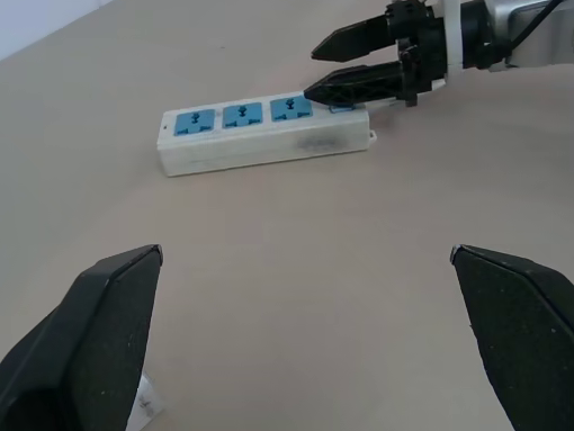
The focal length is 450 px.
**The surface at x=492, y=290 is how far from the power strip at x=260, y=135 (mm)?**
The surface at x=492, y=290 lies at a distance from the power strip at x=260, y=135 of about 291 mm.

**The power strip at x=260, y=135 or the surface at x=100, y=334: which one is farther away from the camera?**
Of the pair the power strip at x=260, y=135 and the surface at x=100, y=334, the one farther out is the power strip at x=260, y=135.

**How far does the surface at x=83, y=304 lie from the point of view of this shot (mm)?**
The picture puts the surface at x=83, y=304 at a depth of 67 mm.

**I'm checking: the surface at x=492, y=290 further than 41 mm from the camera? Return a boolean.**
true

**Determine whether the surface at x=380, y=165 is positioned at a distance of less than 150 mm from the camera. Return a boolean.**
false

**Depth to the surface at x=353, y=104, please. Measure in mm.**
Along the camera's viewing axis, the surface at x=353, y=104 is 364 mm out.

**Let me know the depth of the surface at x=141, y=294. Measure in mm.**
In camera coordinates, the surface at x=141, y=294 has a depth of 86 mm.

